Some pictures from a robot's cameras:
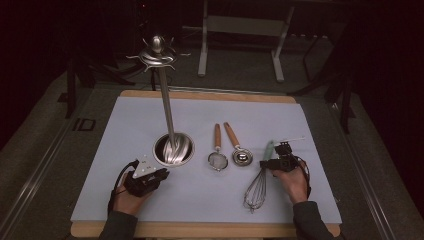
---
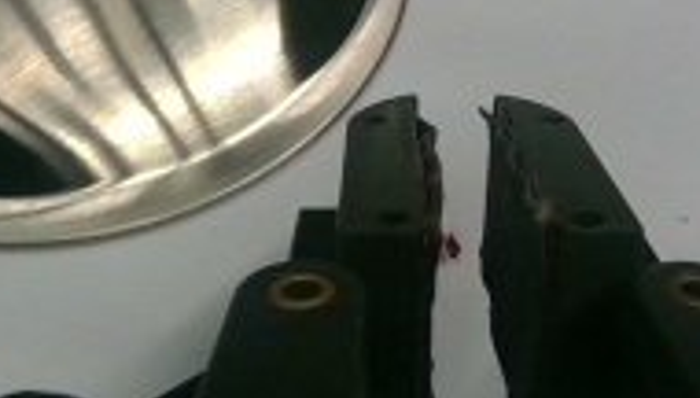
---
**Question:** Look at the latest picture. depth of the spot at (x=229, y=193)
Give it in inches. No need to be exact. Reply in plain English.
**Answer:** 6 inches.

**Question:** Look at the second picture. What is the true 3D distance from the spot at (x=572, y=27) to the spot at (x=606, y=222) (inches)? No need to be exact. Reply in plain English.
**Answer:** The distance is about 4 inches.

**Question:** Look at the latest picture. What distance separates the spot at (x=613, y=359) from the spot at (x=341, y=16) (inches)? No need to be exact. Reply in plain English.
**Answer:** Around 5 inches.

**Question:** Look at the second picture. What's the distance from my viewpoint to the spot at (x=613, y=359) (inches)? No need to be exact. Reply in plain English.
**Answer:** I'd say 3 inches.

